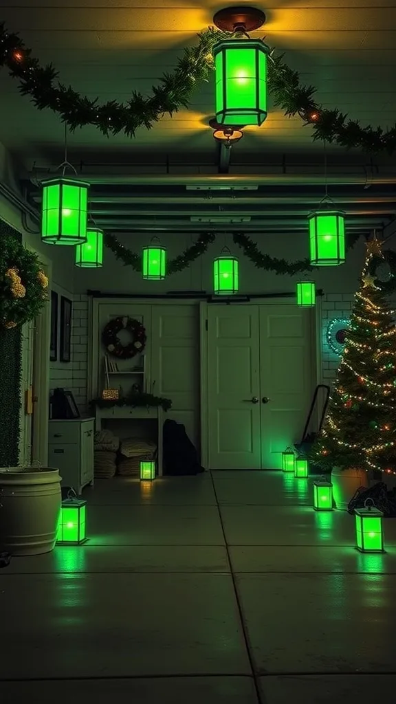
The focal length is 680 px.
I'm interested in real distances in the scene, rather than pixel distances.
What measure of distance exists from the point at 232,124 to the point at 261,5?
36.9 inches

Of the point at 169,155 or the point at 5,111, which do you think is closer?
the point at 5,111

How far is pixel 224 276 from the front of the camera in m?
7.37

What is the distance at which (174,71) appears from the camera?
15.1ft

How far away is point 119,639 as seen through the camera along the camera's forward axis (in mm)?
2928

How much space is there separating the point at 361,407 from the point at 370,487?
0.76 metres

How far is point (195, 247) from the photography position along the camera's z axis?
26.6ft

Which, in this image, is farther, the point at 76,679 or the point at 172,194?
the point at 172,194

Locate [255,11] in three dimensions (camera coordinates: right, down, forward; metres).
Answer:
(0.33, -1.94, 3.86)

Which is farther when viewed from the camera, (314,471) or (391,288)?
(314,471)

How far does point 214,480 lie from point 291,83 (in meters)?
5.26

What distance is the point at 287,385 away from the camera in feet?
31.0

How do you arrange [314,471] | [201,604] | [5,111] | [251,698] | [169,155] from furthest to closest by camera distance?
[314,471] > [169,155] > [5,111] > [201,604] > [251,698]

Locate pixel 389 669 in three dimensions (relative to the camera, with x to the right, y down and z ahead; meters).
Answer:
(0.74, 1.22, 2.61)

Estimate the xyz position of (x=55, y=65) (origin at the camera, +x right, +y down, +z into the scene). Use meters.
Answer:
(-0.96, -1.92, 4.54)

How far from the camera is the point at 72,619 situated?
3.21m

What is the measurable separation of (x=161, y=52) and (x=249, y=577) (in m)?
3.32

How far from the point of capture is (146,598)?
3.53 meters

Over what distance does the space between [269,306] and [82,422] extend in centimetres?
340

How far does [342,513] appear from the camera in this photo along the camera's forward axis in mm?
5992

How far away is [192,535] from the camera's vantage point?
200 inches

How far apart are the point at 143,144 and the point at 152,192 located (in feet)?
1.89

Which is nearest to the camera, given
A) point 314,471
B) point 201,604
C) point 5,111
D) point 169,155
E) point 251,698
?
point 251,698
